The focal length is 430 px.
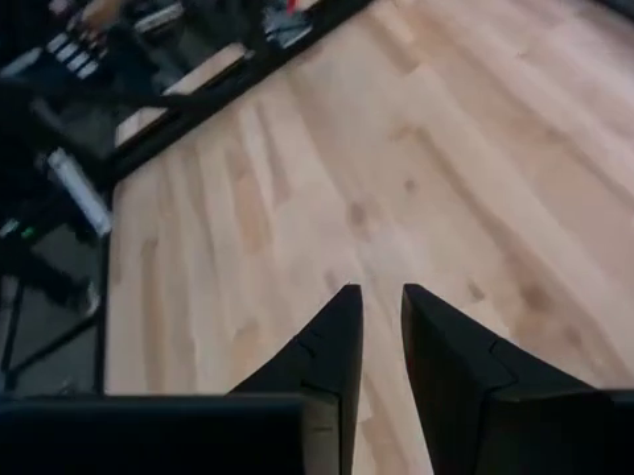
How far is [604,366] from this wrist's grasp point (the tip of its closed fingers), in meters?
0.273

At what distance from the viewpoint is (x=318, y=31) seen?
2.264 ft

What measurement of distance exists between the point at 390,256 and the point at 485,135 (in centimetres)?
16.5

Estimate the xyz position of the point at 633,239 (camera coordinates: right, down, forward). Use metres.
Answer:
(0.251, 0.002, 0.321)

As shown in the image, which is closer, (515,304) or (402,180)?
(515,304)

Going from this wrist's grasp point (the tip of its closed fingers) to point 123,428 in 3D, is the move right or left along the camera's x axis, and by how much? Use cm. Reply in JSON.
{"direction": "left", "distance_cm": 3.4}

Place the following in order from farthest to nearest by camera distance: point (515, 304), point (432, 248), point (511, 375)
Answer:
1. point (432, 248)
2. point (515, 304)
3. point (511, 375)

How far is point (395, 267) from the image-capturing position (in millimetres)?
422

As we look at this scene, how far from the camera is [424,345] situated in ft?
0.279

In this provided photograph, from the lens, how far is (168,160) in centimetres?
74.9

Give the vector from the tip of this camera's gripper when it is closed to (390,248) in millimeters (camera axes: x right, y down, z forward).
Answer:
(56, -7, 328)

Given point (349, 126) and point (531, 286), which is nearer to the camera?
point (531, 286)

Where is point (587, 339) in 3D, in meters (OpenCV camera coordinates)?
(0.202, 0.077, 0.306)

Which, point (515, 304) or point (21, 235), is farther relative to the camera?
point (21, 235)

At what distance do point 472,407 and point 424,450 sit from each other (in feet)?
1.004

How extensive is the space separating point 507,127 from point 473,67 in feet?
0.357

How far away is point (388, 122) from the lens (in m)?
0.525

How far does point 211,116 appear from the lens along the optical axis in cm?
74.6

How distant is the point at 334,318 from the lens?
3.31 inches

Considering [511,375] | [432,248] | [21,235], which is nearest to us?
[511,375]

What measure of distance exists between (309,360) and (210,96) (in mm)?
733

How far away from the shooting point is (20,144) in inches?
27.46

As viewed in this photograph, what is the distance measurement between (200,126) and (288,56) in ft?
0.628

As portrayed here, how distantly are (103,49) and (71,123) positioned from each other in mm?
1117

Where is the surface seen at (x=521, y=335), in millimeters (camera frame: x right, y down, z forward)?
(163, 78, 331)

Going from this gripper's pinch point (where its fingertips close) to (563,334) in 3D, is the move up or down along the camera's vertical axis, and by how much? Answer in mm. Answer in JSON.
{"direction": "down", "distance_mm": 57}

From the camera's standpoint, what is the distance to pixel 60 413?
3.5cm
